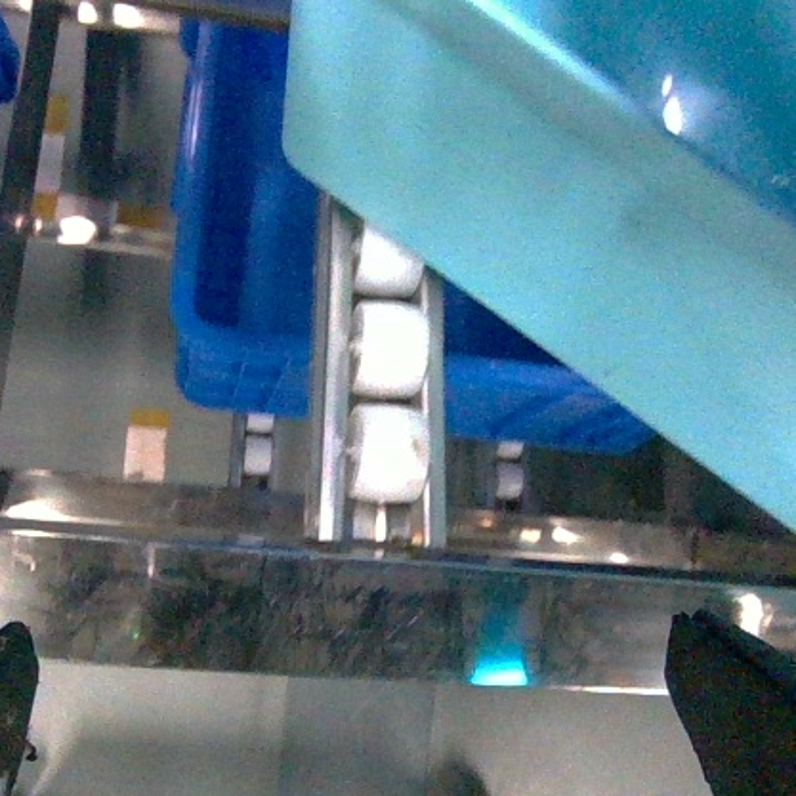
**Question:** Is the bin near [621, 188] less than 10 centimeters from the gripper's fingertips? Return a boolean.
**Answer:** false

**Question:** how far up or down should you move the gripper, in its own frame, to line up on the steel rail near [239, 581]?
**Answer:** Down by 7.1 centimeters

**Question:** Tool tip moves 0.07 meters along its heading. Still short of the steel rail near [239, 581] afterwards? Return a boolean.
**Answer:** true

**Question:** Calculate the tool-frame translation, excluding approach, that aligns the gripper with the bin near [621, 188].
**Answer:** Right by 6.6 centimeters, up by 3.9 centimeters

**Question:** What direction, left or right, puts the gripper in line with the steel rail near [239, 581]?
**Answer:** Left!

